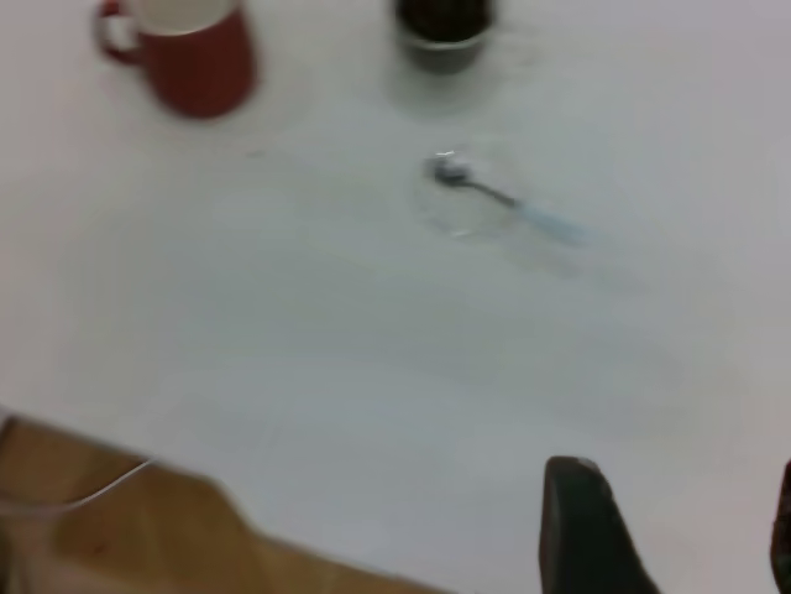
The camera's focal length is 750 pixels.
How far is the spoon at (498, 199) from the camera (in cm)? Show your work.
Physical span ~ 13.0 cm
Opposite edges: (430, 157), (574, 245)
Apparent span = sqrt((574 - 430)**2 + (245 - 157)**2) = 169 px
Distance from the camera = focal length * physical span / apparent span = 750 * 13.0 / 169 = 57.7 cm
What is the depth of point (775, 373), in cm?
50.2
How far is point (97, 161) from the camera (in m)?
0.58
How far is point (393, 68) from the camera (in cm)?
62.4
